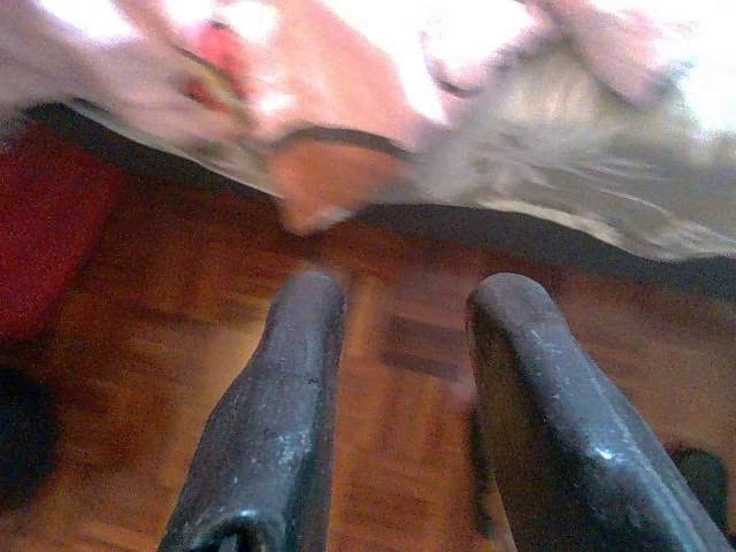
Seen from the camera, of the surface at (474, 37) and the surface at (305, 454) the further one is the surface at (474, 37).
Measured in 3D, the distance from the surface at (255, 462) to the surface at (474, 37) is 0.27 metres.
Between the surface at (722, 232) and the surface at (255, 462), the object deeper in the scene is the surface at (722, 232).
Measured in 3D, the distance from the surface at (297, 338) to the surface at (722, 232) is 0.39 metres.
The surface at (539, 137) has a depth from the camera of 0.30 metres.
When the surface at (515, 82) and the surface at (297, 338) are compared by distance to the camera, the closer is the surface at (297, 338).
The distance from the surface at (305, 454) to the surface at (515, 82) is 0.27 metres.
